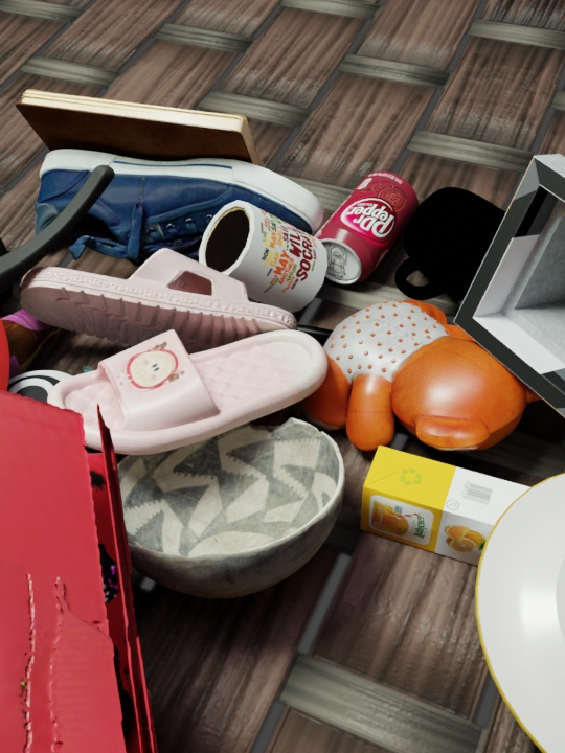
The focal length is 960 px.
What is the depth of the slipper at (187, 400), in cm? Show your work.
Edge pixels: (84, 437), (320, 343)
Real size across the line of sight ≈ 19.7 cm
Size in the image = √((320 − 84)² + (437 − 343)²) = 254 px
Distance = focal length × real size / size in the image = 960 × 19.7 / 254 = 74.5 cm
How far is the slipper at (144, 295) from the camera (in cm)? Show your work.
Edge pixels: (20, 295), (295, 318)
Real size across the line of sight ≈ 23.8 cm
Size in the image = √((295 − 20)² + (318 − 295)²) = 276 px
Distance = focal length × real size / size in the image = 960 × 23.8 / 276 = 82.8 cm
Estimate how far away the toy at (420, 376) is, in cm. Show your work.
Edge pixels: (307, 398), (538, 398)
Real size across the line of sight ≈ 18.7 cm
Size in the image = 538 − 307 = 231 px
Distance = focal length × real size / size in the image = 960 × 18.7 / 231 = 77.7 cm
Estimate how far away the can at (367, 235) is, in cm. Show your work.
Edge pixels: (397, 174), (327, 279)
Real size across the line of sight ≈ 12.1 cm
Size in the image = √((397 − 327)² + (279 − 174)²) = 126 px
Distance = focal length × real size / size in the image = 960 × 12.1 / 126 = 92.2 cm
